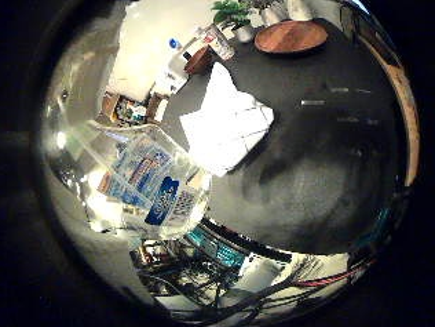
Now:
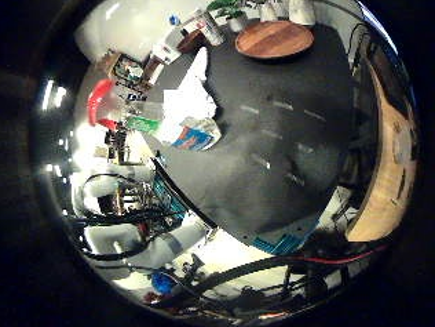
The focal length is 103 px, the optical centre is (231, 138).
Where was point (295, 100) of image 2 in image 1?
[345, 82]
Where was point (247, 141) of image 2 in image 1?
[330, 134]
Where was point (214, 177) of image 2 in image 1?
[301, 200]
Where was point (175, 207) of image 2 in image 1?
[226, 255]
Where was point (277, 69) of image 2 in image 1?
[312, 60]
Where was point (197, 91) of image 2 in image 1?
[238, 97]
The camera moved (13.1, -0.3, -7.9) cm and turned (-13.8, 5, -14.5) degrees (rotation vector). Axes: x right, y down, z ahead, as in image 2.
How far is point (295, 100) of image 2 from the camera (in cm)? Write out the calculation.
Same point in image 1: (345, 82)
Lens distortion: too large to triangulate
Depth by eye ≈ 20.5 cm
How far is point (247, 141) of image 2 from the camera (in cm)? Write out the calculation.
Same point in image 1: (330, 134)
Lens distortion: too large to triangulate
Depth by eye ≈ 23.9 cm
